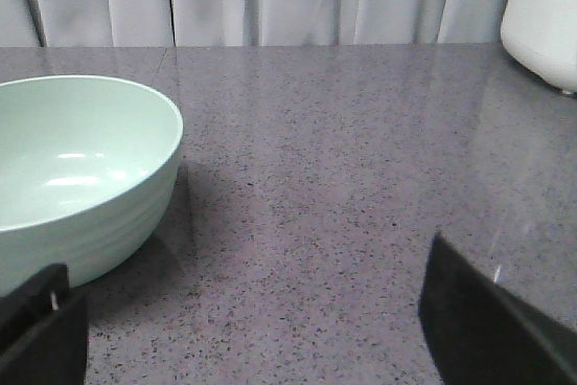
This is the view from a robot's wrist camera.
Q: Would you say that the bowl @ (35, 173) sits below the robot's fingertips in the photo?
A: no
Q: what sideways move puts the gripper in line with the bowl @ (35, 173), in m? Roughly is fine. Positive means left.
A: 0.17
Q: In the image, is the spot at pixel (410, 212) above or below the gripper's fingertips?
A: above
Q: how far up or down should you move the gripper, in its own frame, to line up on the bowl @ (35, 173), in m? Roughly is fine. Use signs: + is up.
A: -0.09
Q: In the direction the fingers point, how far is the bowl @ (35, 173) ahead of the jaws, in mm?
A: 297
